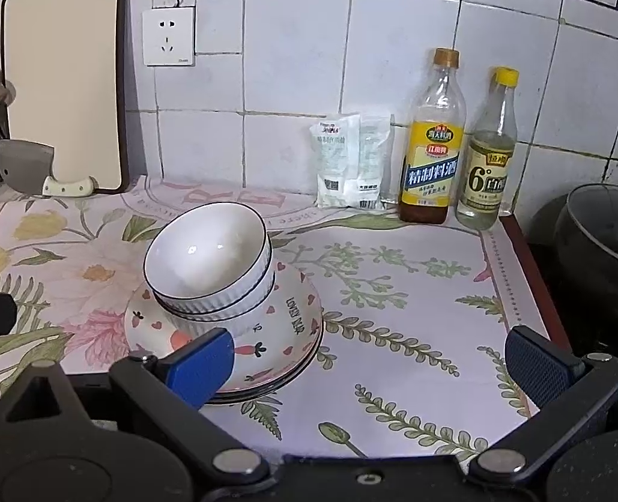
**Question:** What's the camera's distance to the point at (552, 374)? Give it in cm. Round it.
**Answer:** about 10 cm

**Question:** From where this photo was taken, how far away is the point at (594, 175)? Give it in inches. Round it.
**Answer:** about 25 in

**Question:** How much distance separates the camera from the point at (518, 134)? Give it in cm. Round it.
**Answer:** about 62 cm

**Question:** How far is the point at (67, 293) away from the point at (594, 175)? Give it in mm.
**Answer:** about 817 mm

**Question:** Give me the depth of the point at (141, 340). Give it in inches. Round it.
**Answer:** about 16 in

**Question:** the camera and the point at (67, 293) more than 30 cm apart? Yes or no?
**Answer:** yes

